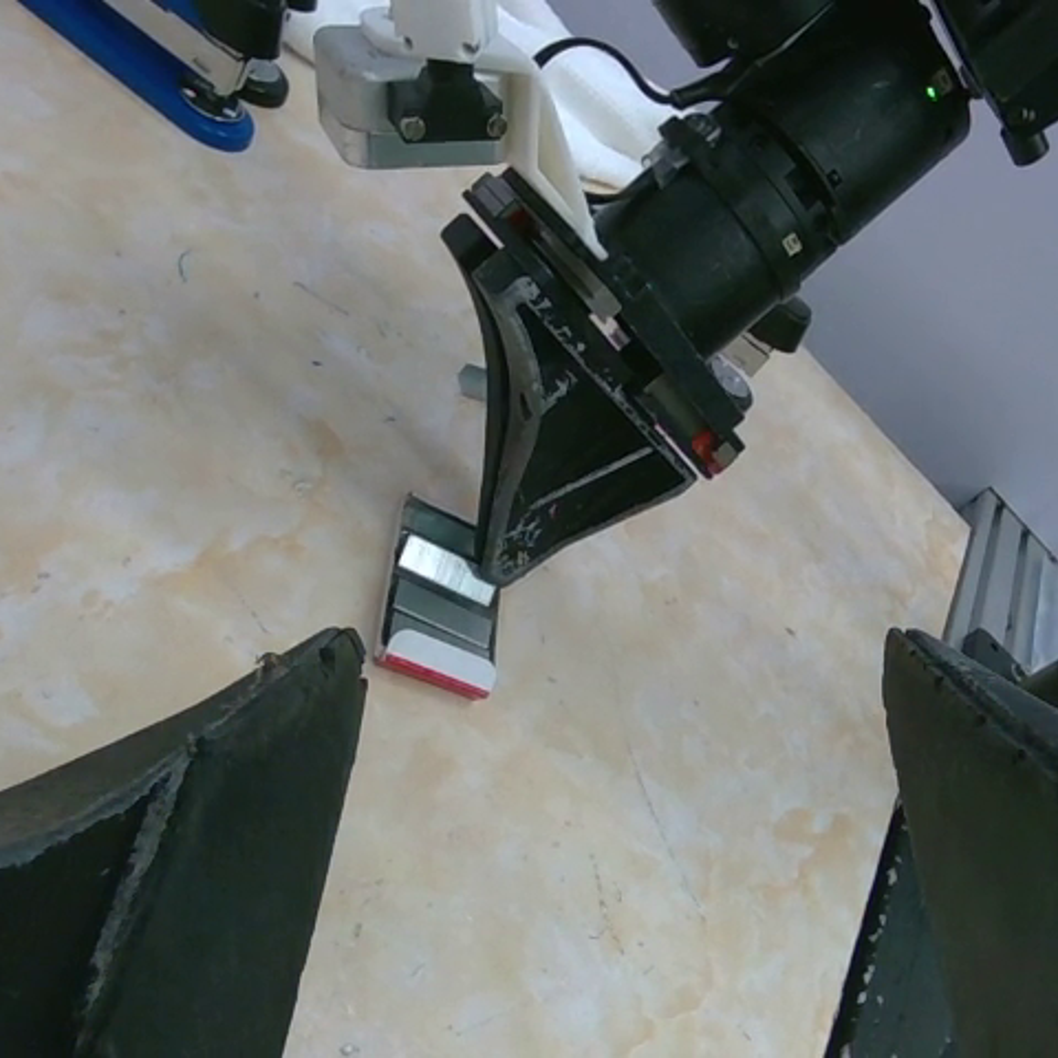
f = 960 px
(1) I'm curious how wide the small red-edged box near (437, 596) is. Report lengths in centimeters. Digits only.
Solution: 3.9
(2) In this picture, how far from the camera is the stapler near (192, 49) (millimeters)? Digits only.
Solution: 381
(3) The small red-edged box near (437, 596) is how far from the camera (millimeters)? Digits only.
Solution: 319
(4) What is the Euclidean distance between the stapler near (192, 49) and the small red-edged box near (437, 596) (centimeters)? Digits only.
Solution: 25.1
